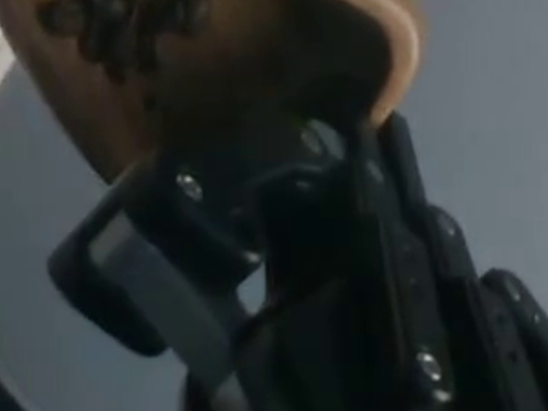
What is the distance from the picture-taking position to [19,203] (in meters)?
1.301

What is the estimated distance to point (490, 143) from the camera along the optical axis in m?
1.164

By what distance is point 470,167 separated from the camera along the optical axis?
1.170 meters

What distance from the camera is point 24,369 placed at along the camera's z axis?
4.327 feet

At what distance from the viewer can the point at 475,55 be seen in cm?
116.6

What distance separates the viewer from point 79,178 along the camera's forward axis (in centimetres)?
127.3

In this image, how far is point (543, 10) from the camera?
1.148m

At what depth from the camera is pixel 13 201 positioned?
130.3 cm

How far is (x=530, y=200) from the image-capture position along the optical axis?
1.156 metres
